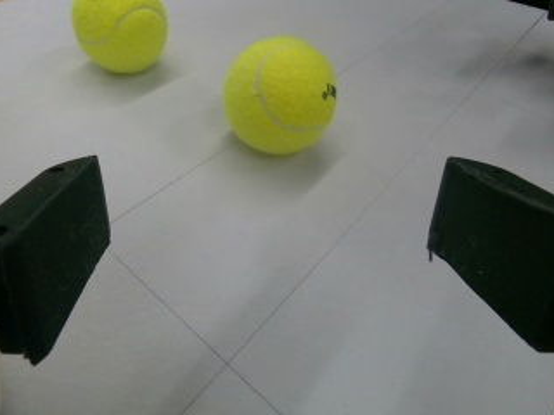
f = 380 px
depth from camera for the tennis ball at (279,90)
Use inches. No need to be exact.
8 in.
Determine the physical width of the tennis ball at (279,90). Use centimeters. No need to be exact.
6 cm.
